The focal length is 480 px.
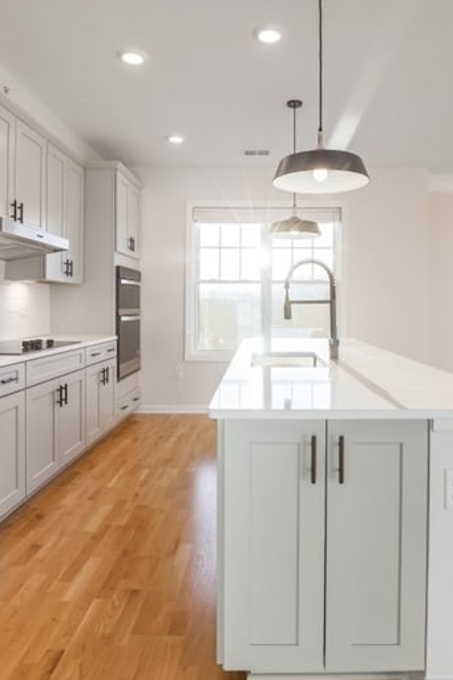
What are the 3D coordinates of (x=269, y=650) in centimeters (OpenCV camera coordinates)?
(13, 92, 150)

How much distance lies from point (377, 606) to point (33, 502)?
7.63 feet

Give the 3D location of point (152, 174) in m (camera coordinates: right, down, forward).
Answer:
(-0.81, -1.82, 5.24)

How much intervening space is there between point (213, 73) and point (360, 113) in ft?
4.31

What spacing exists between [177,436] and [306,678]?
3.00m

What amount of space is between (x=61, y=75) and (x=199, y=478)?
2849 millimetres

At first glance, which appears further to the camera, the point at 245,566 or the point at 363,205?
the point at 363,205

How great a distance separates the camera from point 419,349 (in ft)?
17.2

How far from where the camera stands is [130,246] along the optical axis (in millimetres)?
4953

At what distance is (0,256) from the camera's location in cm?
354

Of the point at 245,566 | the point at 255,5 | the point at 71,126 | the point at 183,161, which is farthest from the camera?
the point at 183,161

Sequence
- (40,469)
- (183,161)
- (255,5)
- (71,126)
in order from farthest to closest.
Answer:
(183,161), (71,126), (40,469), (255,5)

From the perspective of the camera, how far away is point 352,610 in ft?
4.77

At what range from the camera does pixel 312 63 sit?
286 cm

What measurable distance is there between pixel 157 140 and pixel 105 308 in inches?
64.0

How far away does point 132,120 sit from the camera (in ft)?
12.9

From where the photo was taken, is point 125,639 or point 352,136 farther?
point 352,136

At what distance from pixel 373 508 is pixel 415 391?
388mm

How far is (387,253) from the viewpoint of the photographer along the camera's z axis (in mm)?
5190

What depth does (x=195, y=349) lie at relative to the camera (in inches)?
212

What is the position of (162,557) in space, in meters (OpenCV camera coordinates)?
(-0.29, 1.01, 2.38)

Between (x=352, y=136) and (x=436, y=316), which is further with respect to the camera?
(x=436, y=316)

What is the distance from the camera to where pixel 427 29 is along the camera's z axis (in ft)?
8.14
